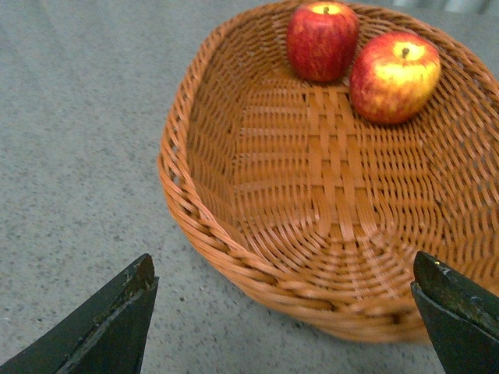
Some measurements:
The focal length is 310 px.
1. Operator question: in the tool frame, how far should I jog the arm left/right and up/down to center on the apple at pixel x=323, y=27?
Shift 58 mm right and 58 mm up.
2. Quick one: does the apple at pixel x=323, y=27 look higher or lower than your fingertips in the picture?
In the picture, the apple at pixel x=323, y=27 appears higher than the fingertips.
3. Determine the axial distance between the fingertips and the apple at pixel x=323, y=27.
237 mm along the approach axis.
